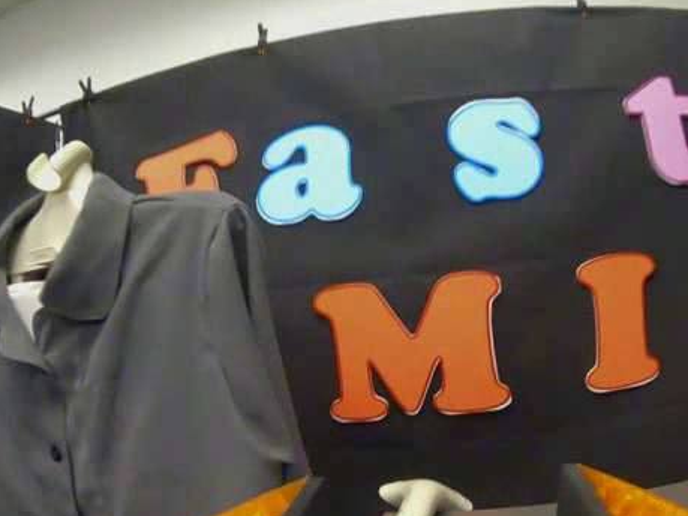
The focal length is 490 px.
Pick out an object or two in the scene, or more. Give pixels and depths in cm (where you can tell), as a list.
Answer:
- dark grey button-up shirt (126, 380): 35.7 cm
- cream hanger (59, 170)

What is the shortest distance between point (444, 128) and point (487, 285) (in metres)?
0.425

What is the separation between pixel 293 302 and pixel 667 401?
0.888 meters

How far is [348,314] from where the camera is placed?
1064mm

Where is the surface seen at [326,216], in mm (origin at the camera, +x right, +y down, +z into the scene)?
(-43, -107, 1110)

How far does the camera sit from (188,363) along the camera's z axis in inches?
13.95

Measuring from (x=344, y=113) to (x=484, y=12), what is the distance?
505 millimetres

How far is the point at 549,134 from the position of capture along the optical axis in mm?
1014

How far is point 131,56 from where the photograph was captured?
1.676 m

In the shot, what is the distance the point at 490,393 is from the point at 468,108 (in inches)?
29.14

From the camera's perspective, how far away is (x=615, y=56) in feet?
3.322

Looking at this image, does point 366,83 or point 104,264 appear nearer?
point 104,264

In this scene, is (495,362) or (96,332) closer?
(96,332)

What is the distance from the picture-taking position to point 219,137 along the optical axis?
1244 millimetres

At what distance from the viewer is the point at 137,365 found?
1.172 feet

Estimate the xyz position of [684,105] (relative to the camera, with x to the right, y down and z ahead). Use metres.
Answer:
(0.812, -0.452, 0.946)

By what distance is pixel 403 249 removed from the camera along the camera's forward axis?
3.466 feet

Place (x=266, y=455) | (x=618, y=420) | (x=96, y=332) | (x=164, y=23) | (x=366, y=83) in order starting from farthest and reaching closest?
(x=164, y=23) > (x=366, y=83) > (x=618, y=420) > (x=96, y=332) > (x=266, y=455)
